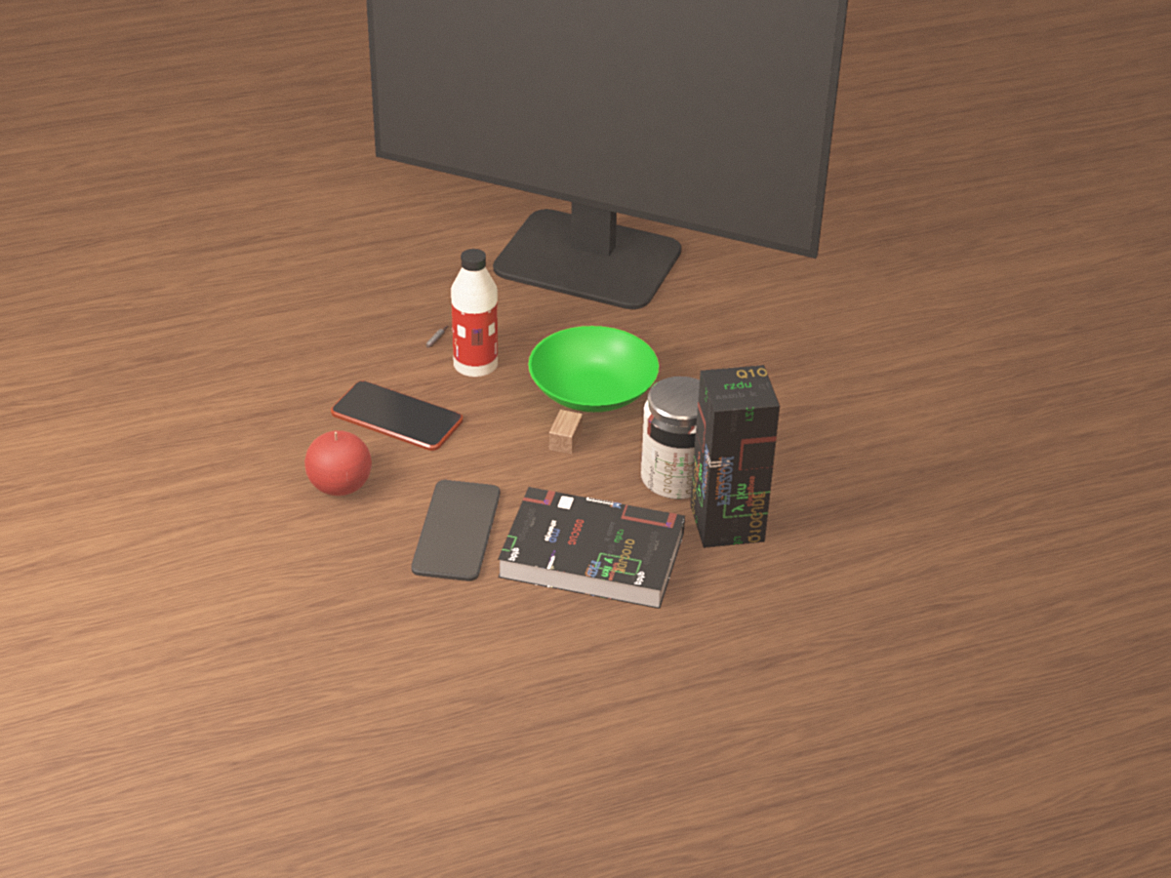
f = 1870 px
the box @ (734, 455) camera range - 1.99 m
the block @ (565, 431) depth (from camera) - 2.18 m
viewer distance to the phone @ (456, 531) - 2.07 m
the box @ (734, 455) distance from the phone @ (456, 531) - 0.32 m
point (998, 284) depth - 2.47 m
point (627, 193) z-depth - 2.40 m
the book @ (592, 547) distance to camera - 2.03 m
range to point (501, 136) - 2.42 m
